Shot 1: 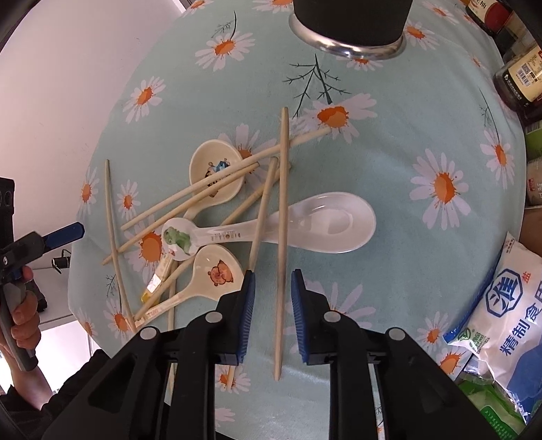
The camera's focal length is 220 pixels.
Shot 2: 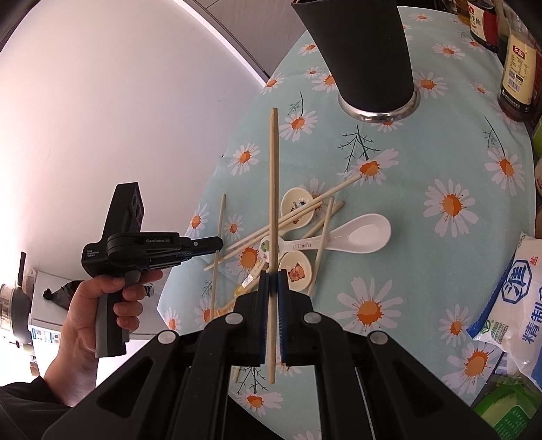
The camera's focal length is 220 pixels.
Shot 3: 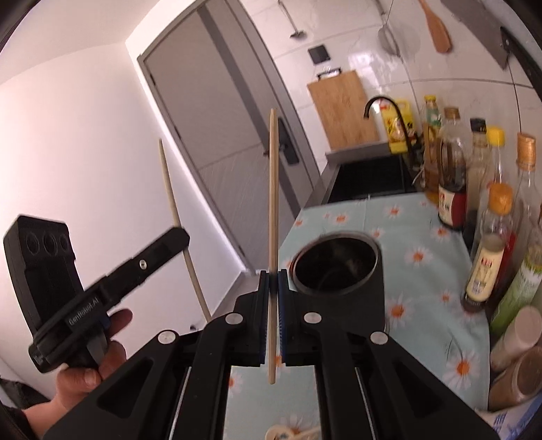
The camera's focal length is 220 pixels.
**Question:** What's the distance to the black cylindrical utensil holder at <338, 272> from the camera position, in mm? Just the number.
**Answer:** 272

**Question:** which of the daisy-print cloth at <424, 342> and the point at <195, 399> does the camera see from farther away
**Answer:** daisy-print cloth at <424, 342>

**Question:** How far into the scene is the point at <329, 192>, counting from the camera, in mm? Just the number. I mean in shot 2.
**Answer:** 213

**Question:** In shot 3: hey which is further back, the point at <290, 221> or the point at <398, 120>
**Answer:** point at <290, 221>

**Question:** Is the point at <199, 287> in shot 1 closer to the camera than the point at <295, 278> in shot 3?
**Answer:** Yes.

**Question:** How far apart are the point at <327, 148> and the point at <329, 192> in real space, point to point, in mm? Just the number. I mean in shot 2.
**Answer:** 75

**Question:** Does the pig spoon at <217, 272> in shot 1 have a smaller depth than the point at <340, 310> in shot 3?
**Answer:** Yes.

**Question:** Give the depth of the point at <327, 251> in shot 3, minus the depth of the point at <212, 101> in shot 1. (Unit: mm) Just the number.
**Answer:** 111

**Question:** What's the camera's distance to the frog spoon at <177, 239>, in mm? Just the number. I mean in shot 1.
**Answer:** 138

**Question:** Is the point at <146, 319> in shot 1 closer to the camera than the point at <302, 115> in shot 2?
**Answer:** Yes.

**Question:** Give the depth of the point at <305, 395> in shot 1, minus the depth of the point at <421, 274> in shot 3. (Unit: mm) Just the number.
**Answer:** -181

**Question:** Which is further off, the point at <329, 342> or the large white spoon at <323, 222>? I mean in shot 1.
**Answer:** large white spoon at <323, 222>

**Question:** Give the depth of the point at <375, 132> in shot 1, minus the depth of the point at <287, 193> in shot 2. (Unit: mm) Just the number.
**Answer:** -107

